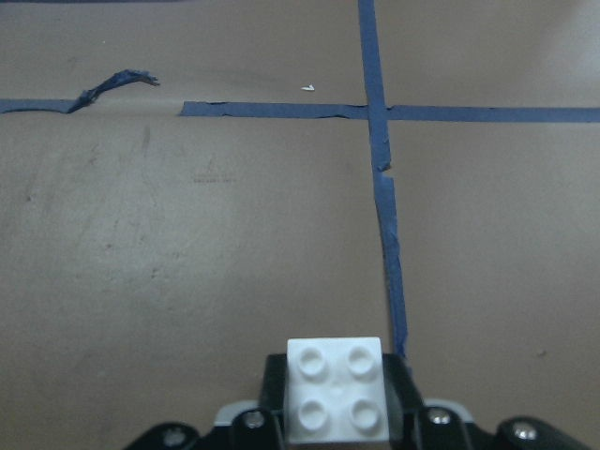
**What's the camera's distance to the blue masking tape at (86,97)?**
It's about 9.2 inches away.

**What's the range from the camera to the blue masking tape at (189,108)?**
It's about 9.2 inches away.

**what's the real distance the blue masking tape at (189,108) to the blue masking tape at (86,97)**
They're about 2.2 inches apart.

